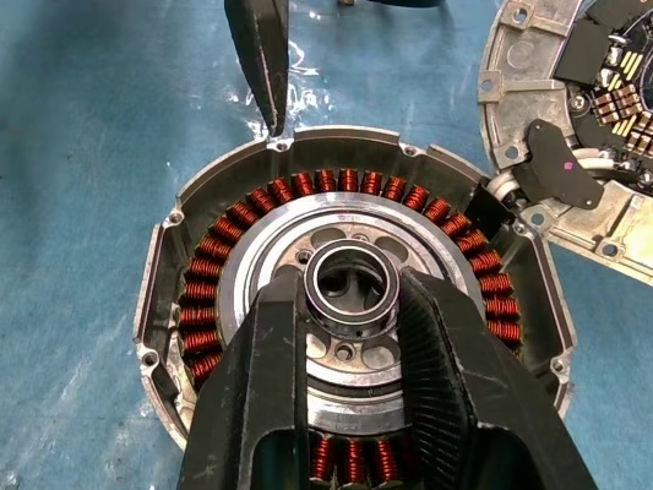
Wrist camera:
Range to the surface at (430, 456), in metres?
The surface at (430, 456) sits about 0.078 m away.
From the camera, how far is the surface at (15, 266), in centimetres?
It's roughly 13.1 cm from the lens.
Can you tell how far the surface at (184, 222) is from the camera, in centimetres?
Roughly 11.4 cm from the viewpoint.
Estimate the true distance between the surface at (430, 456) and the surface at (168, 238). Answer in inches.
It comes to 2.8 in.
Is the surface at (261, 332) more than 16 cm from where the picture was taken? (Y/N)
N
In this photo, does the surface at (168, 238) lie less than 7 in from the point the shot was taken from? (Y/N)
Y
